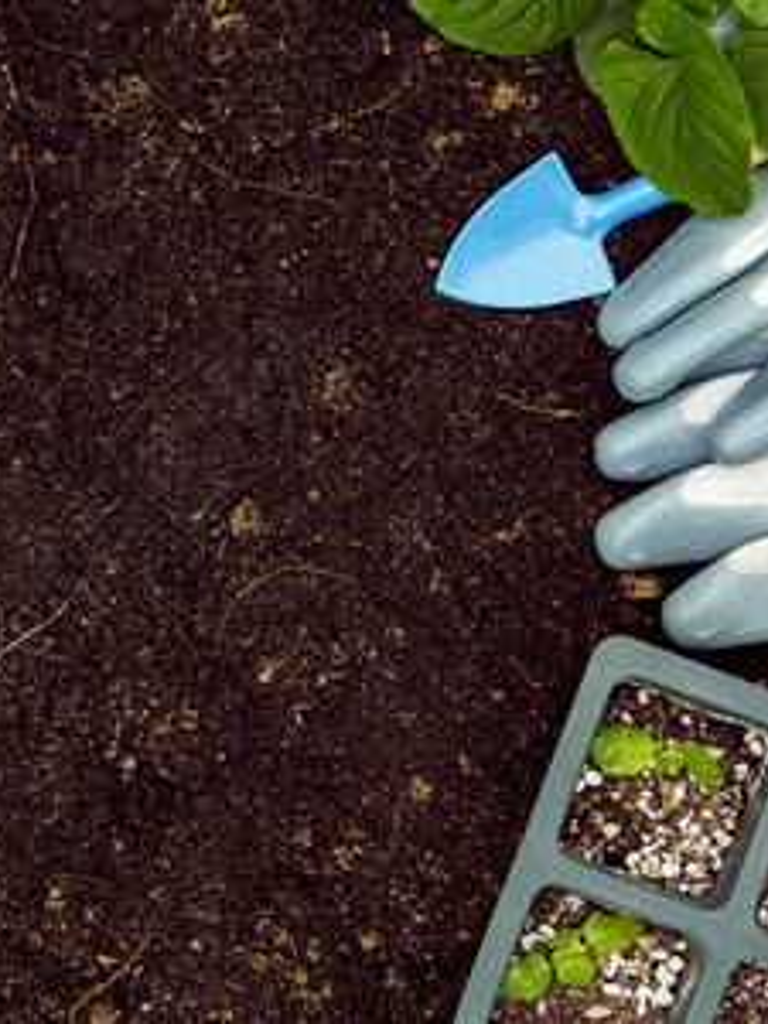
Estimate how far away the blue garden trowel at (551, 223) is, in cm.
71.1
